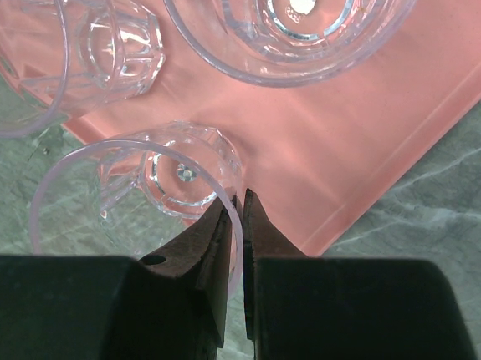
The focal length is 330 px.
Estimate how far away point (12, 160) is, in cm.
26.9
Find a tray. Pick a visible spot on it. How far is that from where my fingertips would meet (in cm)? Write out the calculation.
Where the fingertips would meet: at (238, 198), depth ~ 14.9 cm
Tray: at (324, 147), depth ~ 19.7 cm
Forward = object depth - fingertip depth = 19.7 - 14.9 = 4.8 cm
Right of the fingertips ~ 5.0 cm
Down from the fingertips ~ -2.5 cm
Distance = sqrt(forward**2 + right**2 + down**2) = sqrt(4.8**2 + 5.0**2 + (-2.5)**2) = 7.4 cm
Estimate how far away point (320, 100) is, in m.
0.190
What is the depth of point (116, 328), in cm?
3.0
